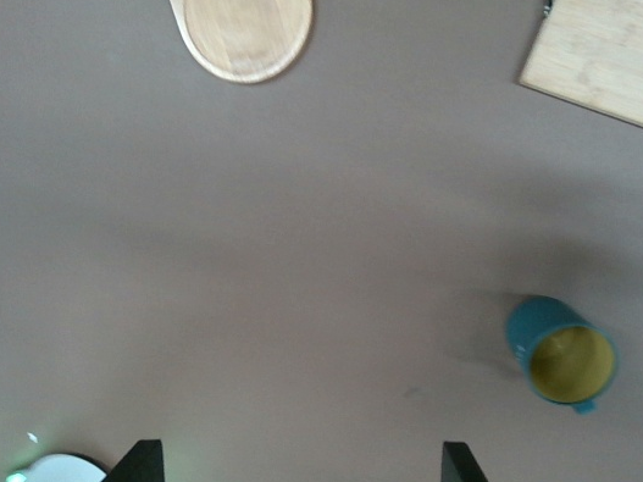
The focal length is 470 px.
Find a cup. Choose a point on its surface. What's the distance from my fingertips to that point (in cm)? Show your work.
Where the fingertips would meet: pixel (302, 468), depth ≈ 16.4 cm
Cup: pixel (581, 360), depth ≈ 46.8 cm
Forward = object depth − fingertip depth = 46.8 − 16.4 = 30.4 cm
Right of the fingertips ≈ 25.9 cm
Down from the fingertips ≈ 0.9 cm
Distance = √(forward² + right² + down²) = √(30.4² + 25.9² + 0.9²) = 39.9 cm
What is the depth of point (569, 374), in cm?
47.1
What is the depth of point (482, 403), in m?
0.557
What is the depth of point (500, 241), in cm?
50.3
